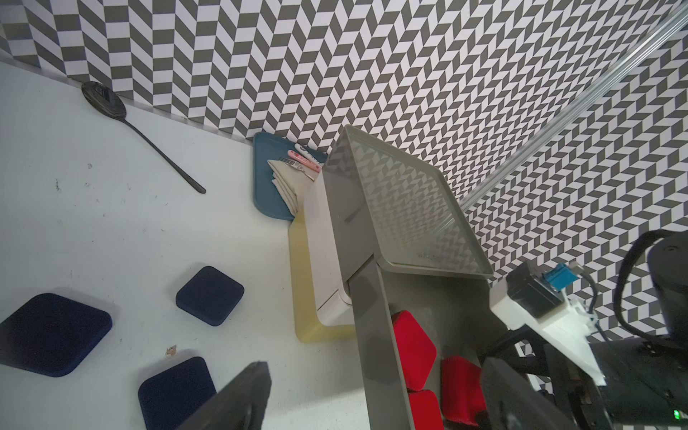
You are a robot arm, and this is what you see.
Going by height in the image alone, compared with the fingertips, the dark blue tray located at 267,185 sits higher.
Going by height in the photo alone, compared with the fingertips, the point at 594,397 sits lower.
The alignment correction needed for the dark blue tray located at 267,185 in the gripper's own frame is 18.1cm left and 4.7cm down.
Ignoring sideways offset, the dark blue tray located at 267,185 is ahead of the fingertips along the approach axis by 37.8cm.
